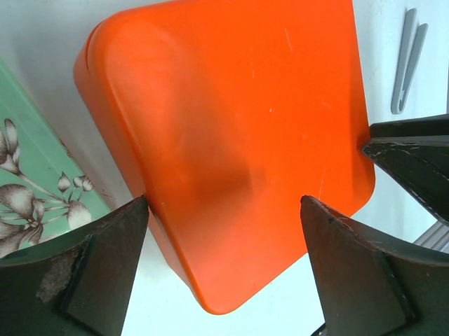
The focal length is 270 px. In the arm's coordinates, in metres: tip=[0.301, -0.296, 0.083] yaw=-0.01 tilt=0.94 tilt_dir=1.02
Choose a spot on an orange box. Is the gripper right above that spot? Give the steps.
Orange box: pixel (225, 104)
Where the gripper would land: (215, 199)
Offset right in the image ≈ 0.005 m
Offset up in the image ≈ 0.053 m
Image right, in the arm's axes = (cos(yaw), sin(yaw)) = (cos(-0.01), sin(-0.01)) = (1.000, -0.010)
Image up, in the arm's axes = (-sin(yaw), cos(yaw)) = (0.010, 1.000)
Move = offset right * image right + offset up * image up = 0.005 * (1.000, -0.010) + 0.053 * (0.010, 1.000) = (0.006, 0.053) m
New position = tip + move = (0.301, -0.296) + (0.006, 0.053) = (0.307, -0.243) m
Length of the move = sqrt(0.006^2 + 0.053^2) = 0.053 m
Lined up (within 0.02 m)? 0.053 >= 0.02, so no
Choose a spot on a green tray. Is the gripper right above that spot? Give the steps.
Green tray: pixel (49, 199)
Where the gripper would land: (215, 199)
Offset right in the image ≈ -0.079 m
Offset up in the image ≈ 0.000 m
Image right, in the arm's axes = (cos(yaw), sin(yaw)) = (cos(-0.01), sin(-0.01)) = (1.000, -0.010)
Image up, in the arm's axes = (-sin(yaw), cos(yaw)) = (0.010, 1.000)
Move = offset right * image right + offset up * image up = -0.079 * (1.000, -0.010) + 0.000 * (0.010, 1.000) = (-0.079, 0.001) m
New position = tip + move = (0.301, -0.296) + (-0.079, 0.001) = (0.222, -0.295) m
Length of the move = sqrt((-0.079)^2 + 0.001^2) = 0.079 m
Lined up (within 0.02 m)? 0.079 >= 0.02, so no
